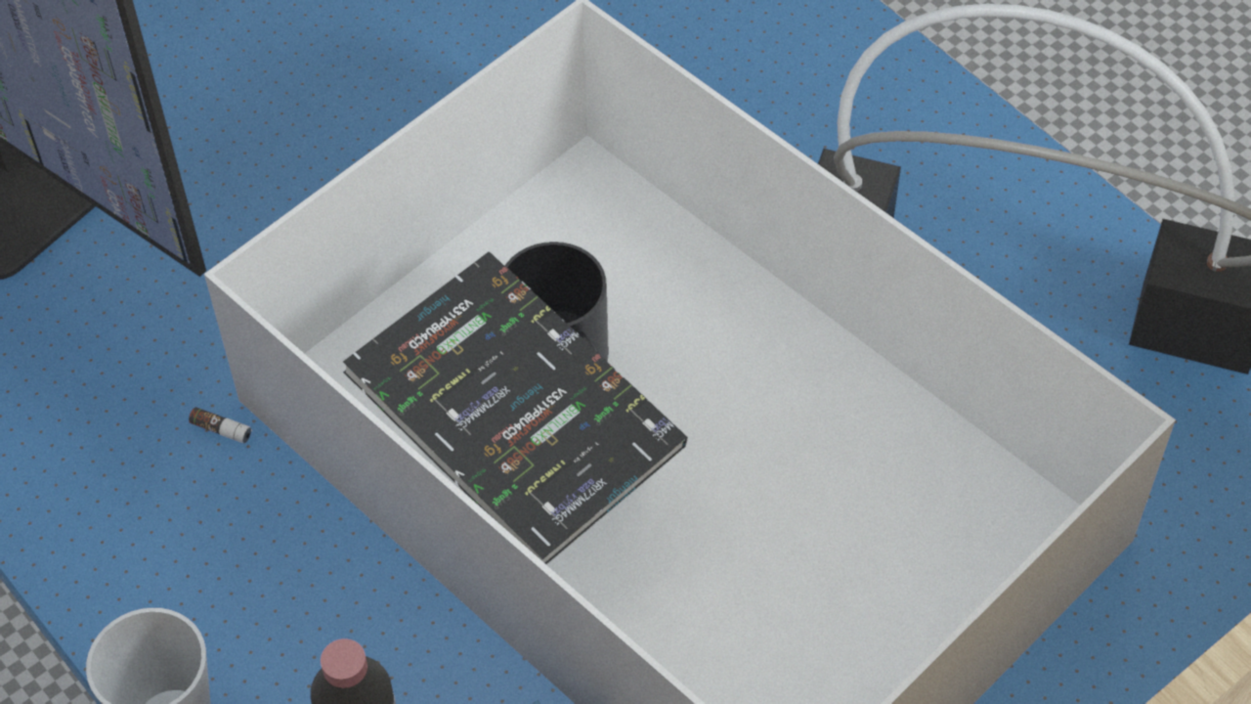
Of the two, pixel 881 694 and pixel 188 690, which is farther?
pixel 881 694

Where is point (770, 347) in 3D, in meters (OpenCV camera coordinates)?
(0.119, -0.004, 1.818)

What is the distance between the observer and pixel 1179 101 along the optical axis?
3.224 metres

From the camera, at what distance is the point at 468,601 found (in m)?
1.675

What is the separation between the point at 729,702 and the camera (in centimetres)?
163.3

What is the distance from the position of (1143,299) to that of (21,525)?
0.905 m

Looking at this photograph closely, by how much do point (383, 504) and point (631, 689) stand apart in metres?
0.272

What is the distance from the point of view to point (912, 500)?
173.2 cm

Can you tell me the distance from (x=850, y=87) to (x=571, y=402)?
1.139ft

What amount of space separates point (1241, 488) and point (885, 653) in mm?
324

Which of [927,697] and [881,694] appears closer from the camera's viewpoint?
[927,697]

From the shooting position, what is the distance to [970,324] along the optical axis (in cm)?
168.4

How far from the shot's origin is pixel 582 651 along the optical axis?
1552mm

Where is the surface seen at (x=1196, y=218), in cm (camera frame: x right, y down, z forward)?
(80.2, -18.7, 309.8)

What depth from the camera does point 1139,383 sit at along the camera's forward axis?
5.895ft

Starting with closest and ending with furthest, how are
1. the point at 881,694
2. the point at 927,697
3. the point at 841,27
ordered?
the point at 927,697 → the point at 881,694 → the point at 841,27

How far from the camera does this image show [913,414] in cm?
177.8

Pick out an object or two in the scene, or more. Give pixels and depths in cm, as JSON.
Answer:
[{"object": "book", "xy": [515, 407], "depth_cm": 165.4}]
